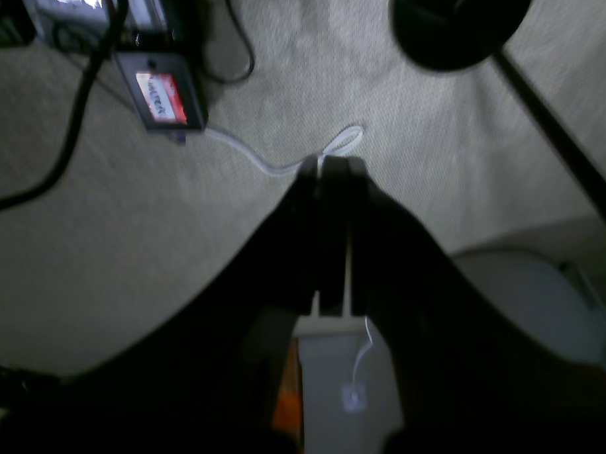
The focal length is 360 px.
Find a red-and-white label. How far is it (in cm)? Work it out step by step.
Position in the image: (157, 84)
Endpoints: (153, 73), (169, 123)
Size in the image = √((169 - 153)² + (123 - 73)²) = 52 px
Actual size ≈ 7.5 cm
Distance = focal length · actual size / size in the image = 360 · 7.5 / 52 = 51.9 cm
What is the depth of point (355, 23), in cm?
55.8
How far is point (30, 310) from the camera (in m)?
1.096
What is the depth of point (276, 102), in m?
0.650
